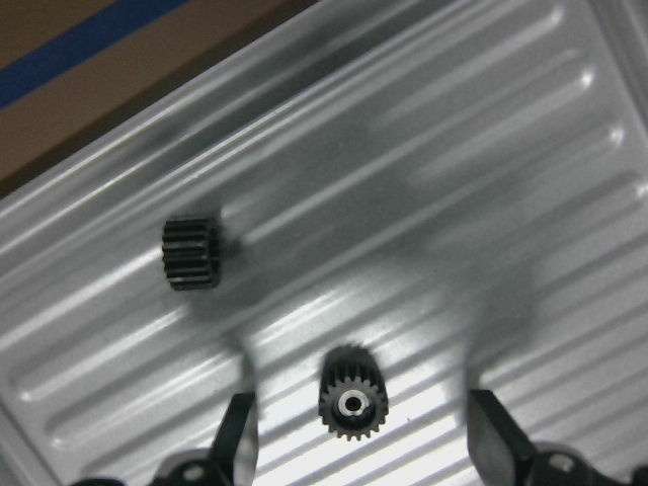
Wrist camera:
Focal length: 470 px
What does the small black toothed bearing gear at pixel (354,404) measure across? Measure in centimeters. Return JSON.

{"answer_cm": 2.0}

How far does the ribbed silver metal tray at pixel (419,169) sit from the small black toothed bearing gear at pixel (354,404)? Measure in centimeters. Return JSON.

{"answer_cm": 7.5}

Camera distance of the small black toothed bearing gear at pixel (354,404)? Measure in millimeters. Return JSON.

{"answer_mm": 146}

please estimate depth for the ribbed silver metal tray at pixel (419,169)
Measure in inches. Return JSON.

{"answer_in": 5.7}

